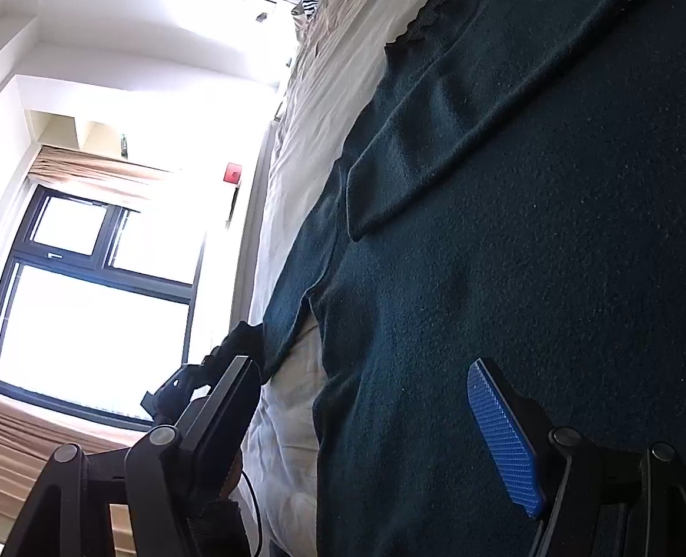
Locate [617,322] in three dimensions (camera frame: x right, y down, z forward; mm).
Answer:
(98, 17, 101)

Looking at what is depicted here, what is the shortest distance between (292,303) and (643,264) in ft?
1.363

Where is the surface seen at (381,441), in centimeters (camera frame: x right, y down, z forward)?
(2.5, 11.2, 22.9)

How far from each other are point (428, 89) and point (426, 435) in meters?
0.239

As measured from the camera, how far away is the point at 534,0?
0.142 metres

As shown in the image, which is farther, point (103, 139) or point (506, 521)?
point (103, 139)

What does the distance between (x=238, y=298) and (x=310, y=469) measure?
126.0 centimetres

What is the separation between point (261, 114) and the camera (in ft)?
7.075

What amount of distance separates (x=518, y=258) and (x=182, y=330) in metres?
2.514

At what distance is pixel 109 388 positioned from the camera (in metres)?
1.944

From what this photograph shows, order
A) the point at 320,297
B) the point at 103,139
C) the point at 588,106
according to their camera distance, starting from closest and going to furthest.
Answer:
the point at 588,106, the point at 320,297, the point at 103,139

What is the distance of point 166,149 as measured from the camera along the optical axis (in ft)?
7.371

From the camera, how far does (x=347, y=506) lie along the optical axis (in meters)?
0.250

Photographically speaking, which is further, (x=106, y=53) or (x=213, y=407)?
(x=106, y=53)

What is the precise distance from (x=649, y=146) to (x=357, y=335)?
0.243 meters

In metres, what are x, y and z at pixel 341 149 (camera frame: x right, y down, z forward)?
(-0.003, -0.164, 0.440)

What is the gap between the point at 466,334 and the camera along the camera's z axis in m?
0.179

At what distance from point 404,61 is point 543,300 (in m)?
0.278

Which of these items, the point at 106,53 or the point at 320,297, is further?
the point at 106,53

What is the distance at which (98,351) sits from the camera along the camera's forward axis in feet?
6.564

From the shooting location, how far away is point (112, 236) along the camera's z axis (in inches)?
92.24

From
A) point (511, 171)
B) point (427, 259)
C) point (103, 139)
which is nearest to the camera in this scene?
point (511, 171)

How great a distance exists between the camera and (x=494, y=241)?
170 mm
